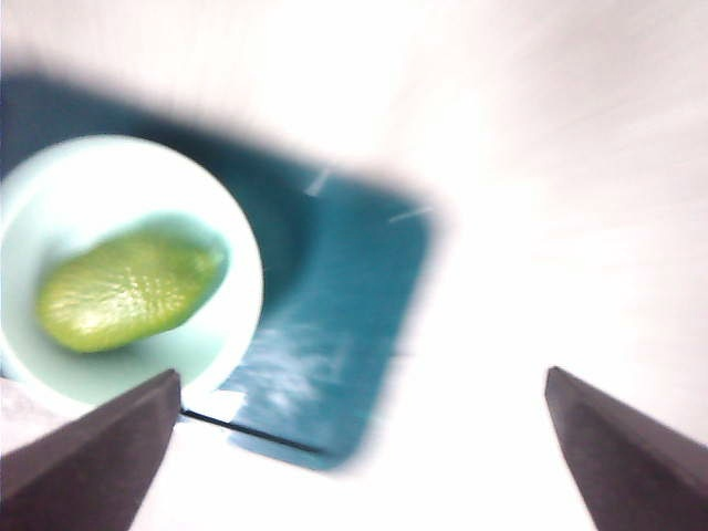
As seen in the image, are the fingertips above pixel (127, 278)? no
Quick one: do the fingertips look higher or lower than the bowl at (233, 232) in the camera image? lower
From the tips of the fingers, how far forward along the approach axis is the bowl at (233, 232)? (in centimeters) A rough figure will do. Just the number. 13
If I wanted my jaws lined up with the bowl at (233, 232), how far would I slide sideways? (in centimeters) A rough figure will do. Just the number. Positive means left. +6
